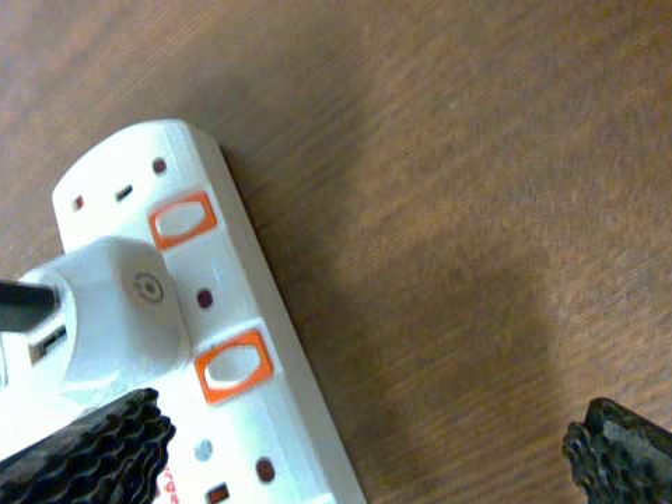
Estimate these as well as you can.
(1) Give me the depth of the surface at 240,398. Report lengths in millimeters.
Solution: 135 mm
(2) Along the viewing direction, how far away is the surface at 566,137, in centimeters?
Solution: 13.3 cm
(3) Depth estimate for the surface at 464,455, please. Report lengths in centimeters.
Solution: 12.8 cm
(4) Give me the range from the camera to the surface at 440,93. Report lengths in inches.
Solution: 6.1 in
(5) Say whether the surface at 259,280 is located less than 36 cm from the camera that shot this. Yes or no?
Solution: yes
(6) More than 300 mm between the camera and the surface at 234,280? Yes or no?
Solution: no
